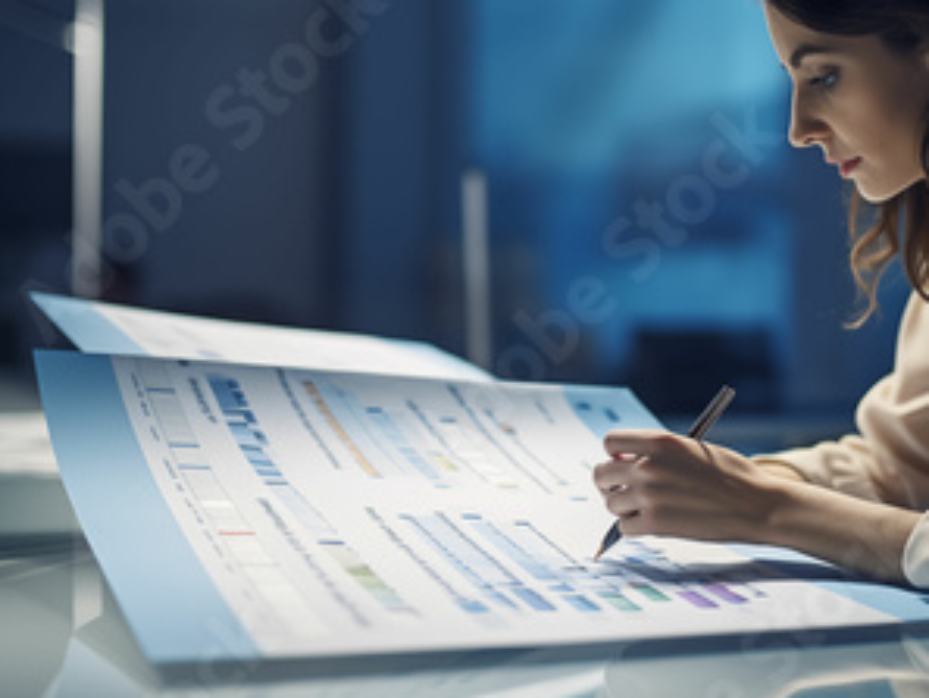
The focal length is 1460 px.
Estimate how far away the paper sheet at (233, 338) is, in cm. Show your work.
Edge pixels: (47, 320), (493, 378)
Physical span ~ 34.3 cm
Span in pixels = sqrt((493 - 47)**2 + (378 - 320)**2) = 450 px
Distance = focal length * physical span / span in pixels = 1460 * 34.3 / 450 = 111.3 cm
